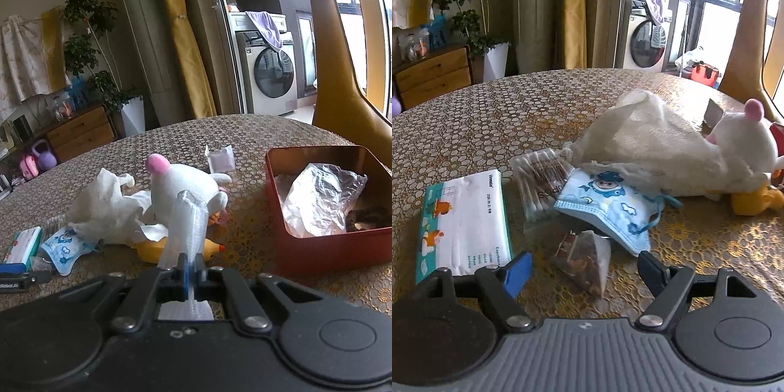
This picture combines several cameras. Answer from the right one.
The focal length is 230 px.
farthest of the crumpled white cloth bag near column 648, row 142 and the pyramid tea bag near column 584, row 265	the crumpled white cloth bag
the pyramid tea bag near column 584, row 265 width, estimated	0.040 meters
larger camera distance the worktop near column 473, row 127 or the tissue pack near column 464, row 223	the worktop
